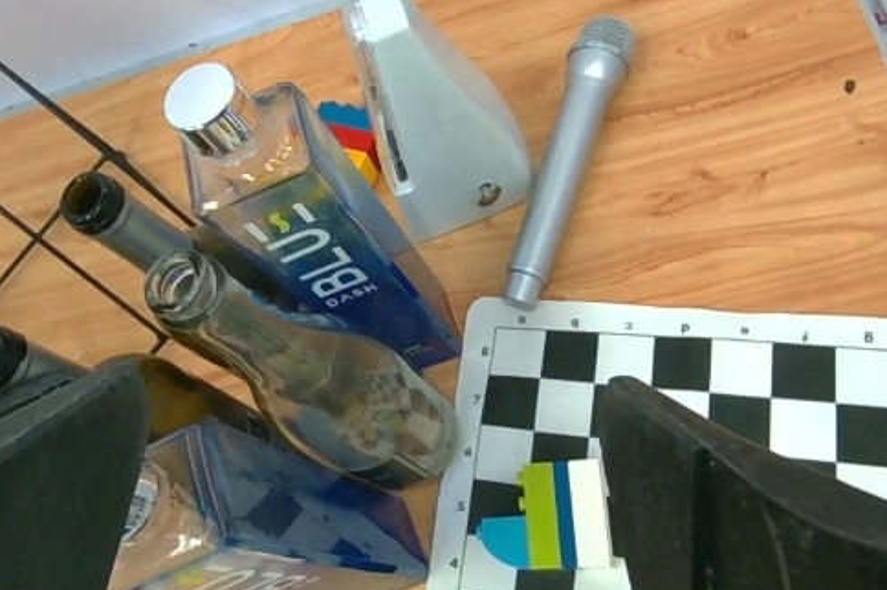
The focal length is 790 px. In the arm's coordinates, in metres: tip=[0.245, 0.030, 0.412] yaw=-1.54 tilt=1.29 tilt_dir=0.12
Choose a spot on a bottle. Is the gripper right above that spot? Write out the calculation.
Bottle: at (341, 393)
Where the gripper would land: (578, 545)
Gap right in the picture ≈ -0.100 m
Gap up in the picture ≈ 0.067 m
Picture right, in the arm's axes = (cos(yaw), sin(yaw)) = (cos(-1.54), sin(-1.54)) = (0.031, -1.000)
Picture up, in the arm's axes = (-sin(yaw), cos(yaw)) = (1.000, 0.031)
Move = gap right × picture right + gap up × picture up = -0.100 × (0.031, -1.000) + 0.067 × (1.000, 0.031) = (0.064, 0.102) m
New position = tip + move = (0.245, 0.030) + (0.064, 0.102) = (0.309, 0.132) m
Length of the move = √(0.064² + 0.102²) = 0.120 m
Lined up (within 0.02 m)? 0.120 ≥ 0.02, so no
